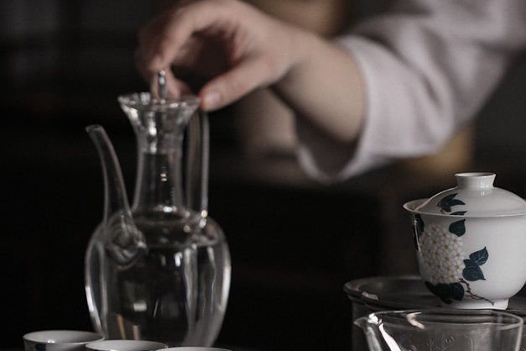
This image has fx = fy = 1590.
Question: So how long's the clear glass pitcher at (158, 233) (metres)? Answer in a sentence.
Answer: Based on the photo, the length of the clear glass pitcher at (158, 233) is estimated at 0.177 m.

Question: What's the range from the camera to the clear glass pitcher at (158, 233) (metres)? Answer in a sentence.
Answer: The range from the camera to the clear glass pitcher at (158, 233) is 1.164 m.

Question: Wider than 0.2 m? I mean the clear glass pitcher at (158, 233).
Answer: No

